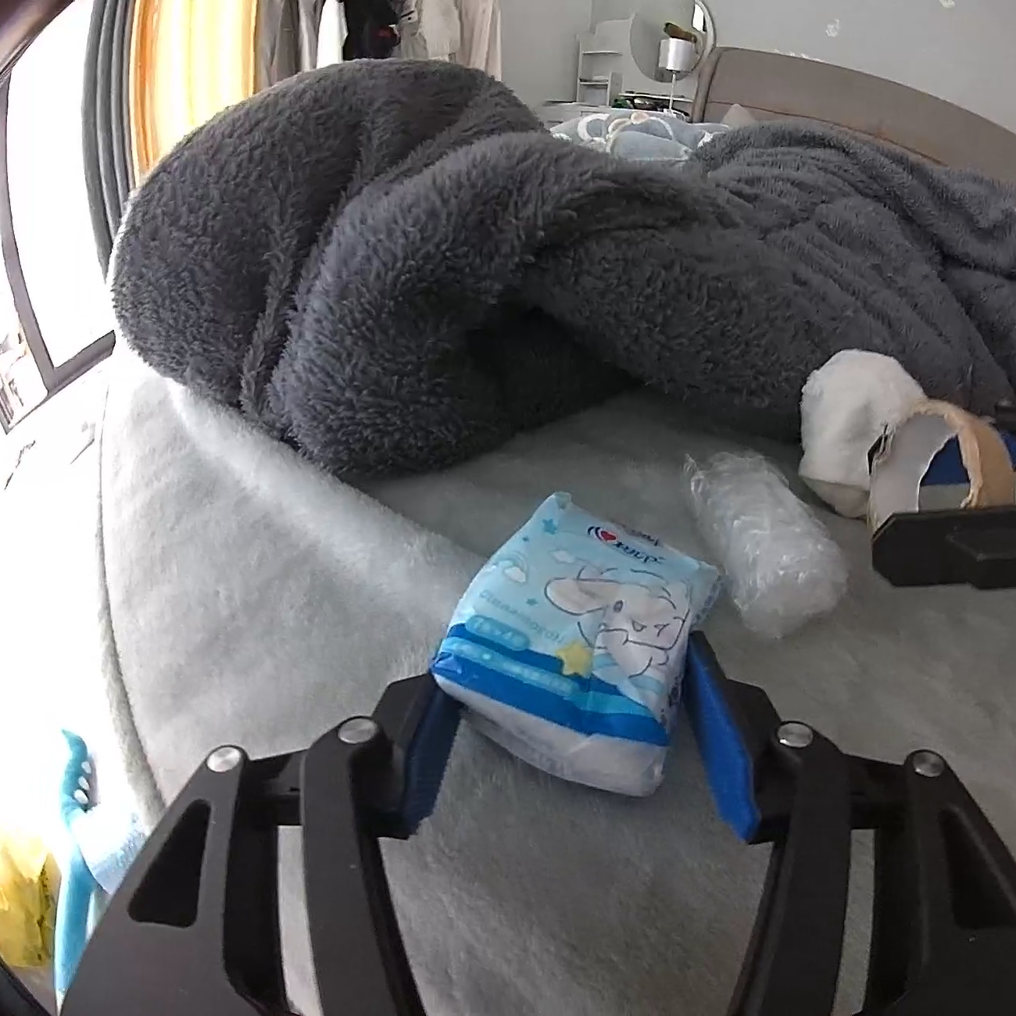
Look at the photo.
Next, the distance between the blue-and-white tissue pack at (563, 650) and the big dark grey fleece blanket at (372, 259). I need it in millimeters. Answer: Estimated: 114 millimeters.
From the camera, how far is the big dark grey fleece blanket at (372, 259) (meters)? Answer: That's 0.111 meters.
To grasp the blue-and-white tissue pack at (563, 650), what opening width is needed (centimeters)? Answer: roughly 5.4 centimeters
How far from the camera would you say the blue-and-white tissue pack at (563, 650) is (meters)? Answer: About 0.099 meters from the camera.
